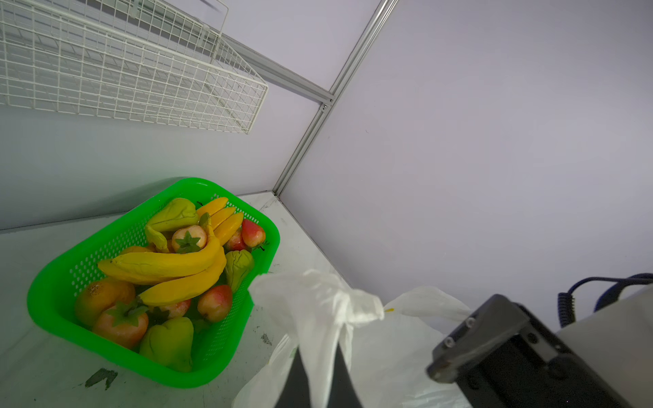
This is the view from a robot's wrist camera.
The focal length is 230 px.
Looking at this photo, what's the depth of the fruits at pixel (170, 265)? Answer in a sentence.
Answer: It's about 37 centimeters away.
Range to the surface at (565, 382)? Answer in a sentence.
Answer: The camera is 13 centimeters from the surface at (565, 382).
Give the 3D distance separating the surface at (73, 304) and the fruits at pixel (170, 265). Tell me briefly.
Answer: About 12 centimeters.
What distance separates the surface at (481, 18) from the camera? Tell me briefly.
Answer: Around 56 centimeters.
